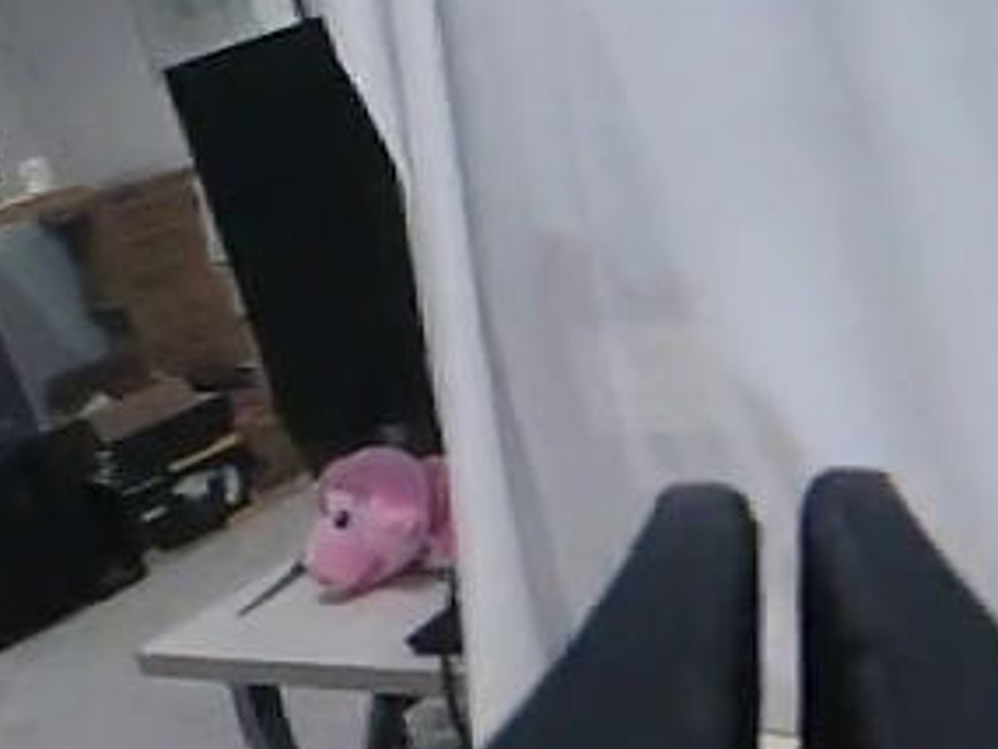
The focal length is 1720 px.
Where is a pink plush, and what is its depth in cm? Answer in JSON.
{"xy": [386, 516], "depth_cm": 173.6}
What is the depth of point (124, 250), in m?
4.738
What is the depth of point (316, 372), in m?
2.003
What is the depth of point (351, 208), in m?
2.038
